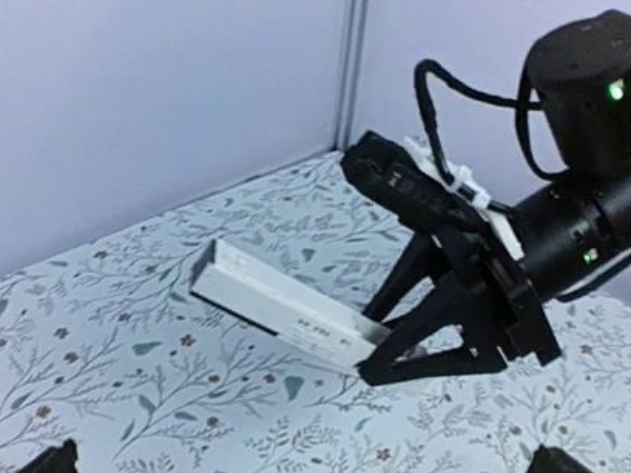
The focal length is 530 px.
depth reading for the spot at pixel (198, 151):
76.8 cm
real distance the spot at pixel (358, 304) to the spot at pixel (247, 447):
23.8 cm
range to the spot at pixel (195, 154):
76.6 cm
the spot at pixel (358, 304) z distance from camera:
62.5 cm
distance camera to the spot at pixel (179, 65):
67.1 cm
